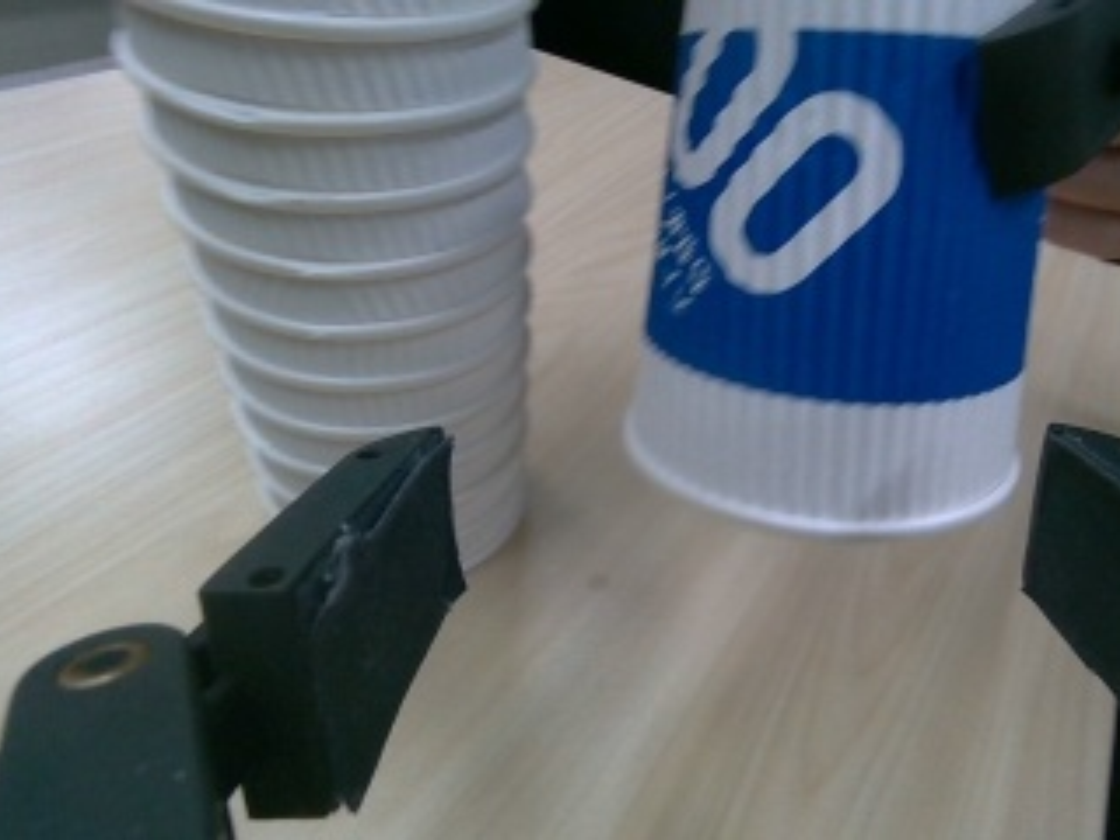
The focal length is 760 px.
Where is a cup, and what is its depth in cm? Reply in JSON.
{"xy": [824, 411], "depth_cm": 12.0}
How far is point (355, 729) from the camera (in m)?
0.070
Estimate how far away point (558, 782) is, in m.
0.188
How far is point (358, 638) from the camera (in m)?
0.070
